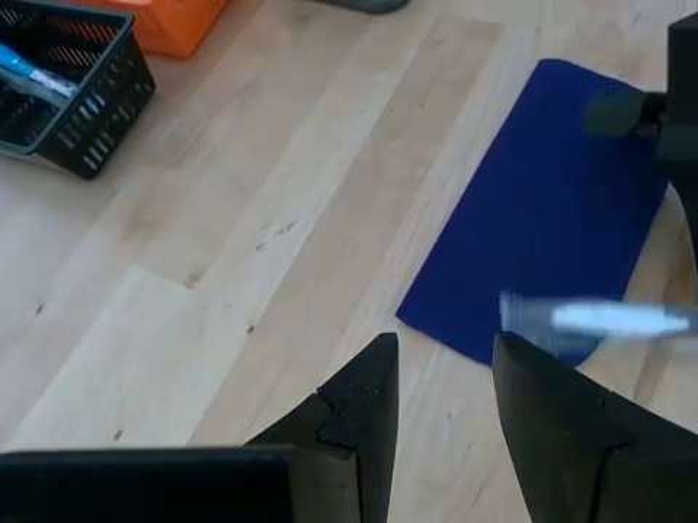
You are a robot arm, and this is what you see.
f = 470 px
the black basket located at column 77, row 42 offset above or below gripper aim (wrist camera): Up 9.2 centimeters.
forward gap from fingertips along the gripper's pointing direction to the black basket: 26.7 centimeters.
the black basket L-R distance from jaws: Left 23.9 centimeters.
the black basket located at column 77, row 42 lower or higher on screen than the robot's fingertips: Higher.
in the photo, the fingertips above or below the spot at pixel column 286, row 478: Above.
